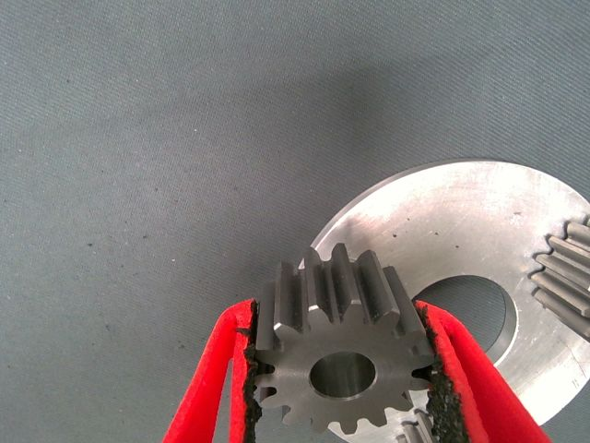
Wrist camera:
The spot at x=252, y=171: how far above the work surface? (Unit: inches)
0.0in
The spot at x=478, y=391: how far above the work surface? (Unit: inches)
3.0in
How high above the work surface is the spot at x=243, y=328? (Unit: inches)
2.3in
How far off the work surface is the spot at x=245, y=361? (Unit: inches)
2.6in
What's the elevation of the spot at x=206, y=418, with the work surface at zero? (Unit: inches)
3.0in
